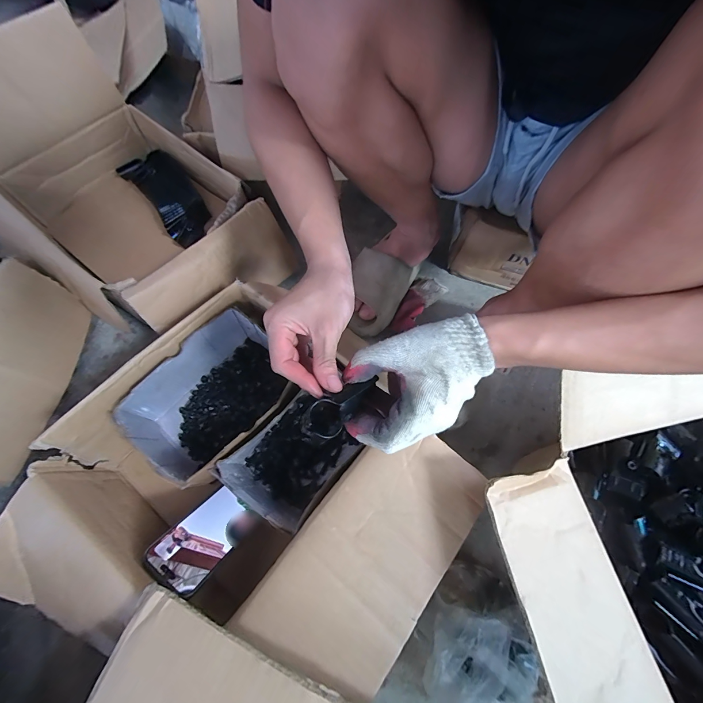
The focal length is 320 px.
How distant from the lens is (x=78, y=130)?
0.59 m

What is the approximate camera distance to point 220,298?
45.5cm

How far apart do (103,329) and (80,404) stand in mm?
247

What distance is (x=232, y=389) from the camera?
0.51 meters

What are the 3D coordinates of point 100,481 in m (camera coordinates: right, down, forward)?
(-0.328, 0.170, 0.422)

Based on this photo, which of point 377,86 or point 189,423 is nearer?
point 377,86

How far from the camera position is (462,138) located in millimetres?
354

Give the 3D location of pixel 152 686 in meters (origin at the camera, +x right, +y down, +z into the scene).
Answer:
(-0.164, 0.276, 0.266)

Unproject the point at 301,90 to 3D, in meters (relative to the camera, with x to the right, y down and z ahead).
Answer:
(-0.041, -0.215, 0.266)

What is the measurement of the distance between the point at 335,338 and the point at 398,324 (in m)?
0.28

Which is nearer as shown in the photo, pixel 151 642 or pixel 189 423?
pixel 151 642

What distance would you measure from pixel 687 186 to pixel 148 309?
0.55 metres

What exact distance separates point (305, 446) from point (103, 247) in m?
0.61

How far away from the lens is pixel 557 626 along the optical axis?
0.884 ft

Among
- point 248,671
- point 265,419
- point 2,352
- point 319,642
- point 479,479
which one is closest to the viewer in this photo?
point 248,671

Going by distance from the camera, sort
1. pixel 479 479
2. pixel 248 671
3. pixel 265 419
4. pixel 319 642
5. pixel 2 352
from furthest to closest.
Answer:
pixel 2 352 → pixel 265 419 → pixel 479 479 → pixel 319 642 → pixel 248 671

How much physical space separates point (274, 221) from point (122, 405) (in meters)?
0.35

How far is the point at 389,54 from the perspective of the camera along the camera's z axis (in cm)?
24.8

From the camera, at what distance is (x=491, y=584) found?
42.5 cm

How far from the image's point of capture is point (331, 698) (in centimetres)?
26.2

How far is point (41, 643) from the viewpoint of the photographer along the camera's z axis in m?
0.40

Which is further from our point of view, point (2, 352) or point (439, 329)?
point (2, 352)

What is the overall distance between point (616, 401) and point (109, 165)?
93.6 cm
